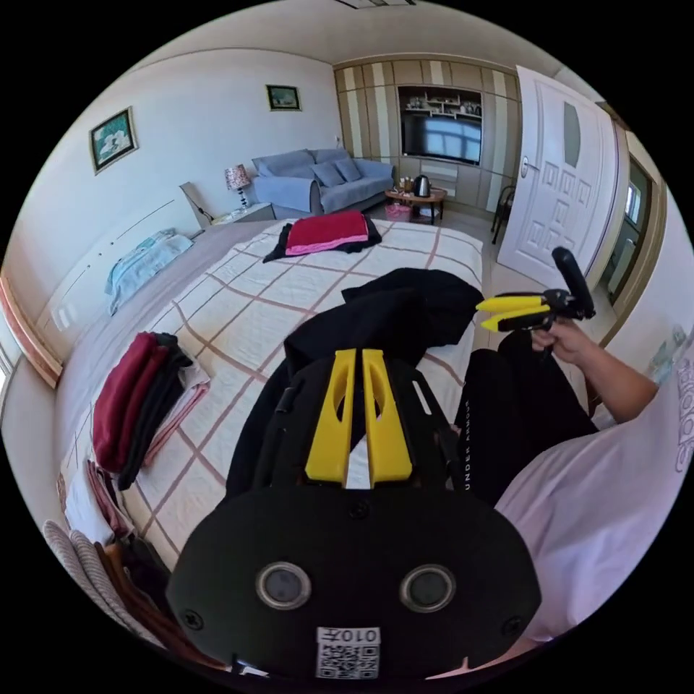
what depth is the spot at column 203, row 354 at
=> about 16.6 inches
What distance is the spot at column 293, row 318 from the camera at?
=> about 17.9 inches
Pick the nearer of the spot at column 179, row 453 and the spot at column 291, row 421.
=> the spot at column 291, row 421
Can you estimate how far the spot at column 291, row 421 is from the spot at column 179, row 453?
=> about 15.6 inches
Tell me if the spot at column 387, row 176 is farther away than the spot at column 321, row 234. True or false?
=> true
